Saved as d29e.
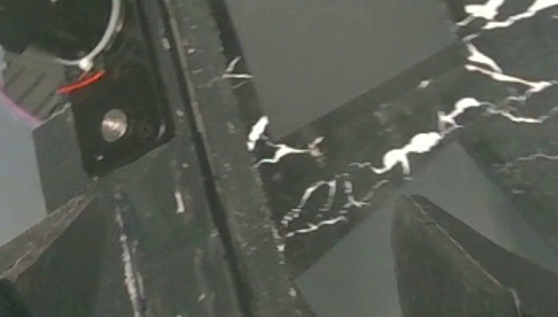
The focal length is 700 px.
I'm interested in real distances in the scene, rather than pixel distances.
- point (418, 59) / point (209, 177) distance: 15 centimeters
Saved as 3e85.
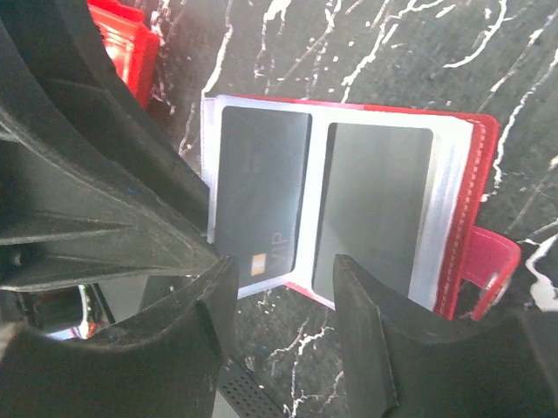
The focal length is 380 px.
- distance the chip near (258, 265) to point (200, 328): 10 centimeters
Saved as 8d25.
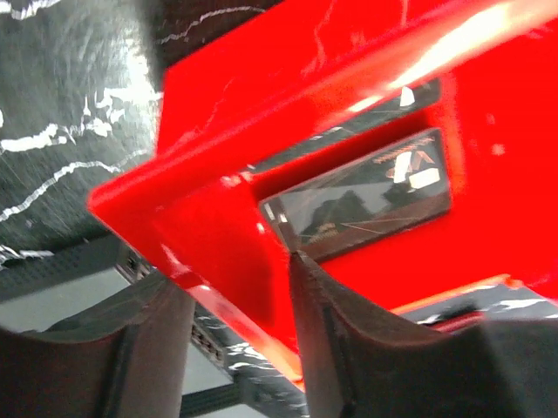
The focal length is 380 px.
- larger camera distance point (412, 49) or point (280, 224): point (280, 224)
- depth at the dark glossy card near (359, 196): 18 centimeters
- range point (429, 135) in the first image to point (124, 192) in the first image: 19 centimeters
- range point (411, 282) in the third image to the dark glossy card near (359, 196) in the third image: 5 centimeters
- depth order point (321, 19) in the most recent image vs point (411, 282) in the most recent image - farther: point (411, 282) in the most recent image
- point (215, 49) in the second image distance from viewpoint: 25 centimeters
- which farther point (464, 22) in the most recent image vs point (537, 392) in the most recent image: point (464, 22) in the most recent image
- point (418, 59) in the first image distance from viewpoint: 31 centimeters
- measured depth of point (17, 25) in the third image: 12 centimeters
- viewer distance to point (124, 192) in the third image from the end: 43 centimeters
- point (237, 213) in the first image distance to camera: 38 centimeters
